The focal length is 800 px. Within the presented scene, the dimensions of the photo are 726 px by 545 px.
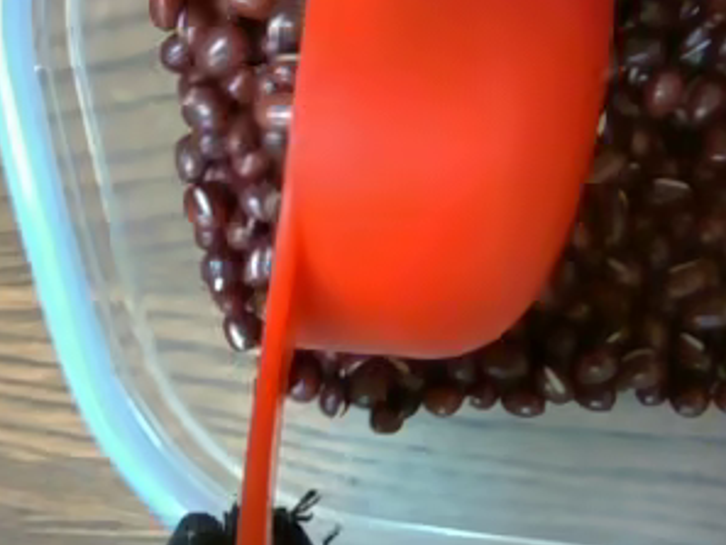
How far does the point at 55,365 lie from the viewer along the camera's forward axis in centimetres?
20.6

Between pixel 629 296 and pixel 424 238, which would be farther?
pixel 629 296

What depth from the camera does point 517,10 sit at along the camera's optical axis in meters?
0.094

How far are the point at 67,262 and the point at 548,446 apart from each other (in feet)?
0.370

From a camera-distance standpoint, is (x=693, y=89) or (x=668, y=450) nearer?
(x=693, y=89)

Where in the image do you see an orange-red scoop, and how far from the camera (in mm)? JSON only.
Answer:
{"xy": [448, 101], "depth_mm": 92}

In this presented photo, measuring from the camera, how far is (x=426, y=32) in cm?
9.1

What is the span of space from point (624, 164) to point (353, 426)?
0.093m

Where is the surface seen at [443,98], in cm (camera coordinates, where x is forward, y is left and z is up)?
(9.2, -0.9, 2.0)

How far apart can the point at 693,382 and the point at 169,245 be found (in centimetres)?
11.3

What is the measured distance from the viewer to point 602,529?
0.178 meters

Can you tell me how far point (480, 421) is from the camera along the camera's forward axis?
178 mm

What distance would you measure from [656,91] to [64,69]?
0.409ft

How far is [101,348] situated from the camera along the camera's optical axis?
0.109 m

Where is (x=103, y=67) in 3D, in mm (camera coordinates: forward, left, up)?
(171, 58, 46)

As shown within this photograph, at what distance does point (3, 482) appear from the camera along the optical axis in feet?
0.746

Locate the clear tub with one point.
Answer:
(59, 321)

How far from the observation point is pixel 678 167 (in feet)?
0.397

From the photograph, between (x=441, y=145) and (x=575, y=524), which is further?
(x=575, y=524)
